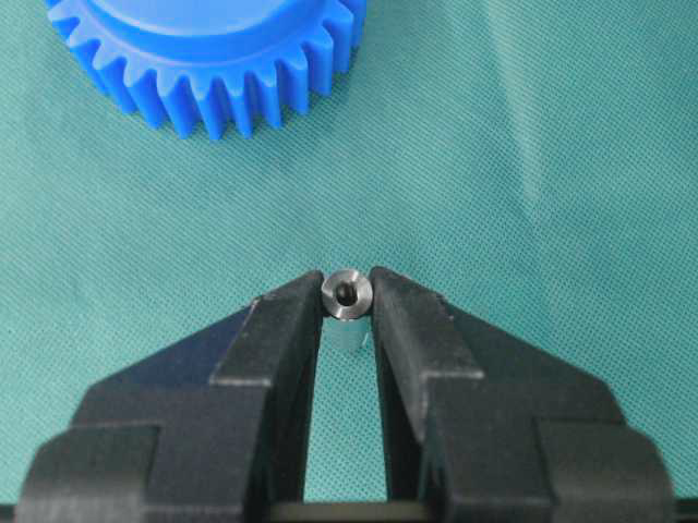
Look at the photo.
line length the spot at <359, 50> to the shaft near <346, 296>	8.1 cm.
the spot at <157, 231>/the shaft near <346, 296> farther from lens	The spot at <157, 231>.
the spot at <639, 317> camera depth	18.8 cm.
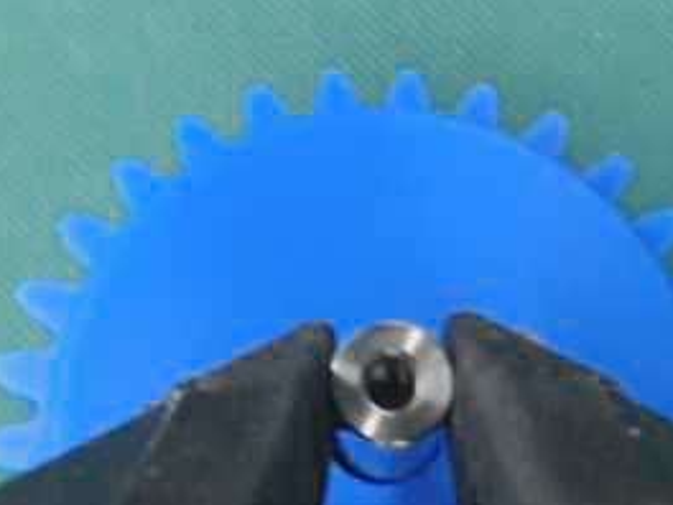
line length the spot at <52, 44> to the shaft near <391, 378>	8.0 cm.
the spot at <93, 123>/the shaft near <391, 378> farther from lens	The spot at <93, 123>.
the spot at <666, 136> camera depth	21.3 cm.
